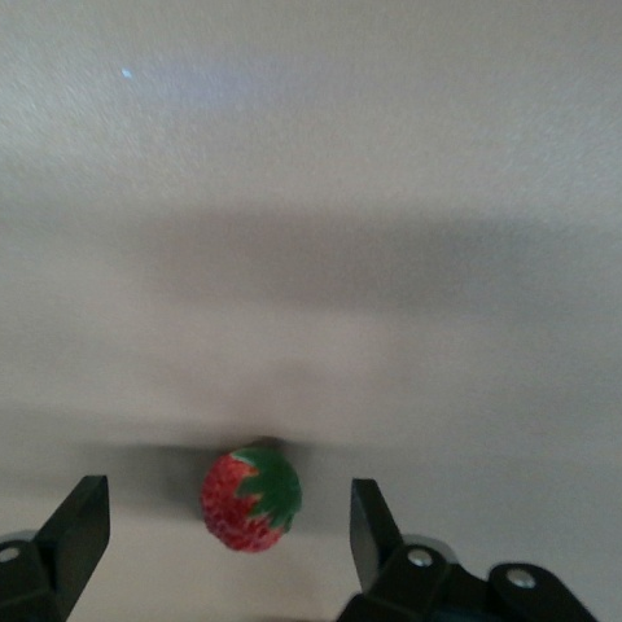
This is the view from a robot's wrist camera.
<question>Is the strawberry at (250, 499) more than 70 mm wide, edge to edge? Return a boolean.</question>
<answer>false</answer>
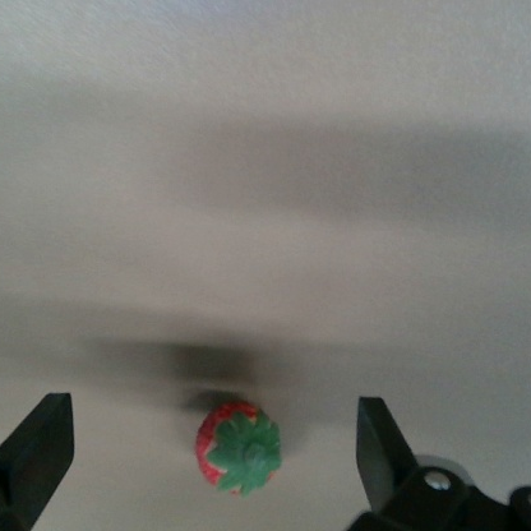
<question>Is the berry at (238, 446) more than 20 mm wide, edge to edge? Return a boolean.</question>
<answer>true</answer>
